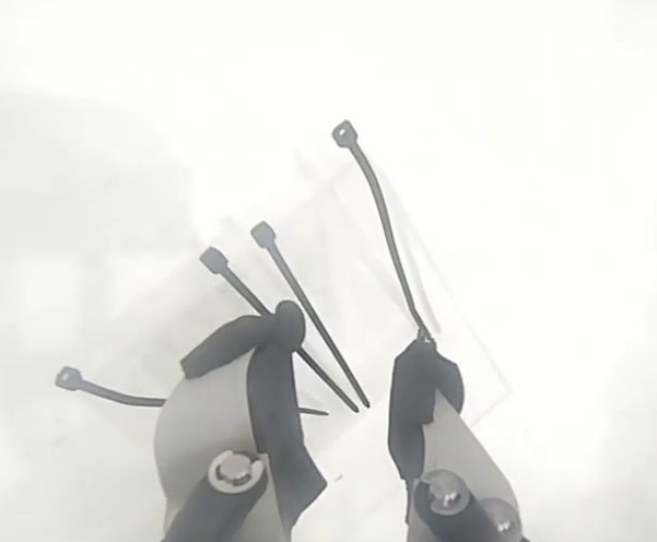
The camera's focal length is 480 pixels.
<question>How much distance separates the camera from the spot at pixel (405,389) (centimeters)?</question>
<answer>Looks like 11.9 centimeters.</answer>
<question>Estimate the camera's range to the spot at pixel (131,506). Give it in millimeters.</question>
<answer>The depth is 169 millimeters.</answer>
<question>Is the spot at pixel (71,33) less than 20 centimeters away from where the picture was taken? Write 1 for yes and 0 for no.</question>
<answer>1</answer>
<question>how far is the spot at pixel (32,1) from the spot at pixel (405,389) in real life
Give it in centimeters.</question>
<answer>About 13.5 centimeters, straight-line.</answer>
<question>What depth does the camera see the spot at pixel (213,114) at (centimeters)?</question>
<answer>16.0 centimeters or so.</answer>
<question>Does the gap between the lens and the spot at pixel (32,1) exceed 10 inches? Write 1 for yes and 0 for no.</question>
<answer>0</answer>
